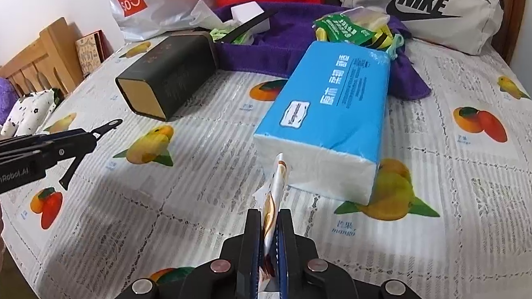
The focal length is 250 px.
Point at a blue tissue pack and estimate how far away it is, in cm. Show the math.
Location: (325, 120)
Edge pixels: (271, 106), (382, 129)
Apparent span = sqrt((382 - 271)**2 + (129 - 106)**2) = 113 px
Actual span ~ 8.3 cm
Distance from the camera = focal length * actual span / apparent span = 250 * 8.3 / 113 = 18.4 cm
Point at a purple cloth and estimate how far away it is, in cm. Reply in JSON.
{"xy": [275, 52], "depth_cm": 29.8}
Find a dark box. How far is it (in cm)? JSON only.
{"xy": [155, 85], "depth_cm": 25.3}
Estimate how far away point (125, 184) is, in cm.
22.9
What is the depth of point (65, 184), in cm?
16.5
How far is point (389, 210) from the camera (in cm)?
17.8
